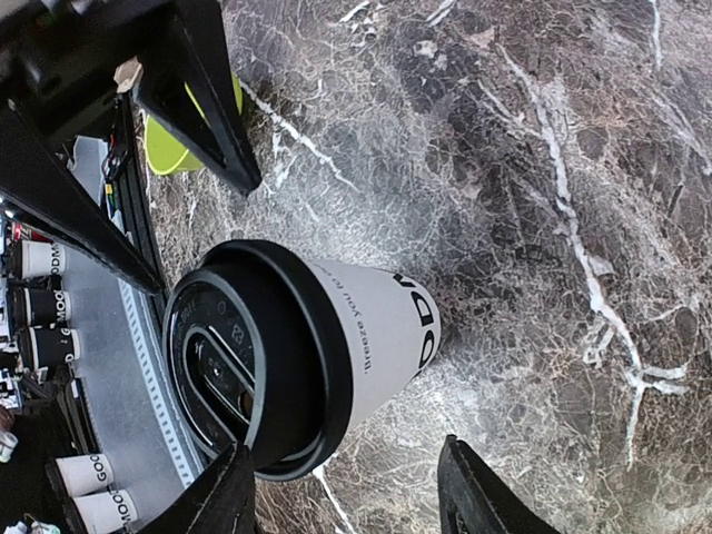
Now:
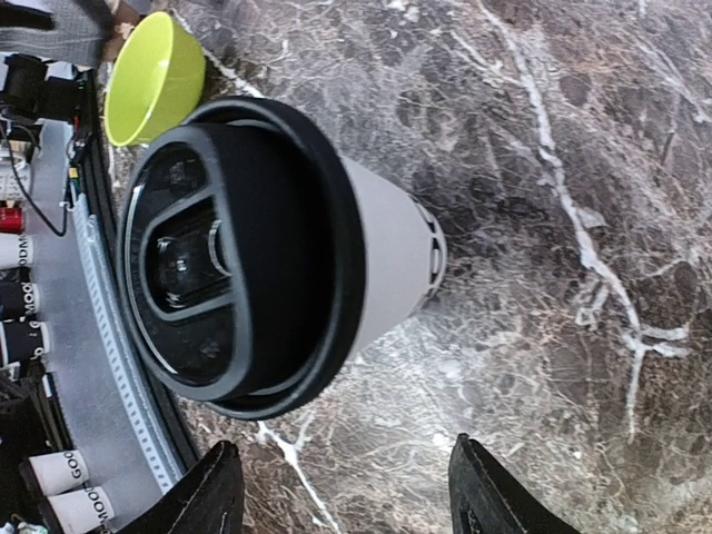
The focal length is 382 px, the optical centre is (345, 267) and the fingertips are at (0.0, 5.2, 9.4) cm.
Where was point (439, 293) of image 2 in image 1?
[461, 329]
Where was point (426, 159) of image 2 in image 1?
[452, 206]
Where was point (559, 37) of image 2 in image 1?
[578, 90]
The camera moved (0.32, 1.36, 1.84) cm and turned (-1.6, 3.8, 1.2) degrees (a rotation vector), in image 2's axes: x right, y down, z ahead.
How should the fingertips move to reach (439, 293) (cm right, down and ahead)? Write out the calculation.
Match in image 1: (461, 329)
Lens distortion: too large to triangulate
Estimated depth ≈ 17.8 cm
Right of the camera = (x - centre x) × depth / focal length = (439 - 345) × 17.8 / 382 = 4.4 cm
Down from the camera = (y - centre y) × depth / focal length = (293 - 267) × 17.8 / 382 = 1.2 cm
From the fingertips = (right, down, depth) - fingertips = (4.4, 1.2, 17.8) - (0.0, 5.2, 9.4) = (4.4, -4.0, 8.4) cm
Between the fingers? no
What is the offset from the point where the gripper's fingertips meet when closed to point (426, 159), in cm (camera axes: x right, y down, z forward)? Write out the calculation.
Match in image 1: (452, 206)
Lens distortion: small
With the camera's turn undone = (452, 206) rotated by (1.6, -3.8, -1.2) degrees = (424, 194)
Parallax in y = 194 - 159 = 35 px
Pixels from centre = 194 - 267 = -73 px
Depth = (focal length × move down - pixels from centre × move ahead) / parallax = (382 × 1.36 - (-73) × 1.84) / 35 = (519.52 - (-134.32)) / 35 = 653.84 / 35 = 18.7 cm
Right of the camera ≈ 4.1 cm
Down from the camera ≈ -5.5 cm
From the fingertips = (right, down, depth) - fingertips = (4.1, -5.5, 18.7) - (0.0, 5.2, 9.4) = (4.1, -10.7, 9.3) cm
Between the fingers? no
